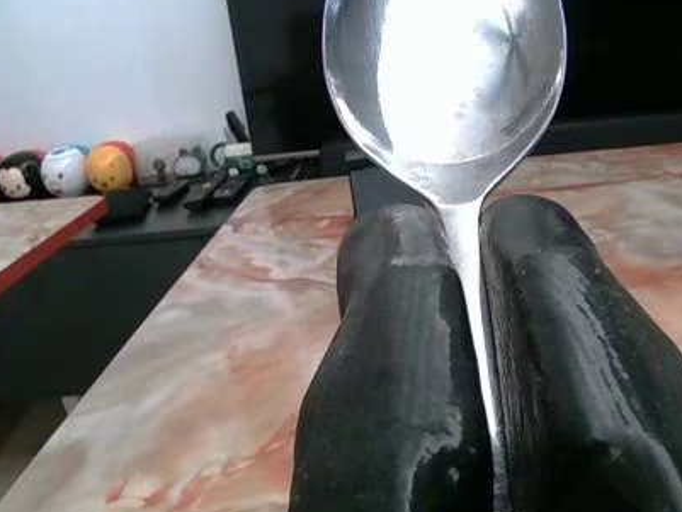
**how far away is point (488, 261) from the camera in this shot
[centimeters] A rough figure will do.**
Its depth is about 9 centimeters.

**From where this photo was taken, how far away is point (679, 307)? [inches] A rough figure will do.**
The camera is 17 inches from point (679, 307).

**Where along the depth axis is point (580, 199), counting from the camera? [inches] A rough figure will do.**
I'd say 26 inches.

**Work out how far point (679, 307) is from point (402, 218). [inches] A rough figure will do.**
My estimate is 16 inches.

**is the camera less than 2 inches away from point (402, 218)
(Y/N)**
N

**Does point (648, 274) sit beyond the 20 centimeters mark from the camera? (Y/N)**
Y

